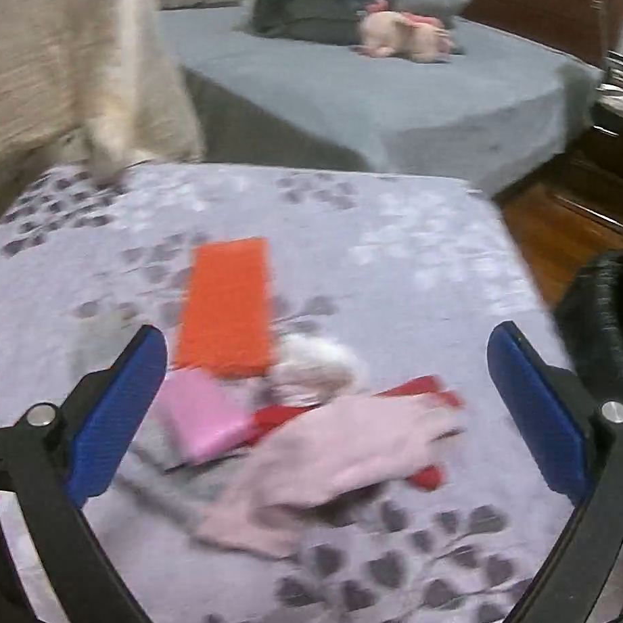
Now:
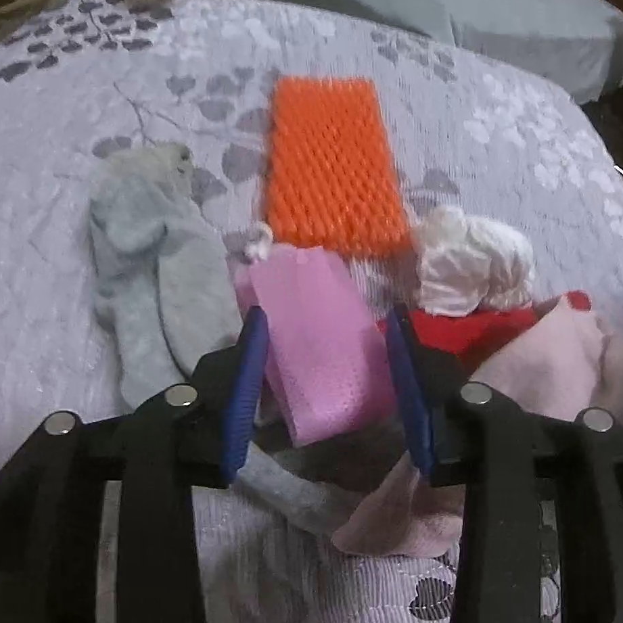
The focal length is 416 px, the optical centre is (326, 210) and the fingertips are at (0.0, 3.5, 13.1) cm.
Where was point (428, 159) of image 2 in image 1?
[315, 288]
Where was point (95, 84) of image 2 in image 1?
[73, 258]
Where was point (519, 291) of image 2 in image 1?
[353, 385]
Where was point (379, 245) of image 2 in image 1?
[251, 366]
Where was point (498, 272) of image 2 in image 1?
[327, 375]
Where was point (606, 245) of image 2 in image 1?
[478, 328]
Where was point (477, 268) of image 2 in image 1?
[312, 375]
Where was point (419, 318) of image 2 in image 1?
[269, 410]
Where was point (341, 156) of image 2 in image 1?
[233, 304]
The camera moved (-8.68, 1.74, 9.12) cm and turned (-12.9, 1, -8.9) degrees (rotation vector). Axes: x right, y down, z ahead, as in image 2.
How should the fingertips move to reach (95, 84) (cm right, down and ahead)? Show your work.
Same point in image 1: (73, 258)
Lens distortion: too large to triangulate
Depth by eye ≈ 23.8 cm
Right of the camera ≈ -15.4 cm
Down from the camera ≈ -8.4 cm
From the fingertips = (right, down, depth) − fingertips = (-15.4, -8.4, 23.8) − (0.0, 3.5, 13.1) = (-15.4, -11.9, 10.7) cm
Between the fingers? no
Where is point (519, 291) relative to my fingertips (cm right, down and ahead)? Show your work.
Same point in image 1: (353, 385)
Lens distortion: too large to triangulate
Depth by eye ≈ 16.5 cm
Right of the camera ≈ 8.4 cm
Down from the camera ≈ 3.6 cm
From the fingertips = (right, down, depth) − fingertips = (8.4, 3.6, 16.5) − (0.0, 3.5, 13.1) = (8.4, 0.1, 3.4) cm
Between the fingers? no
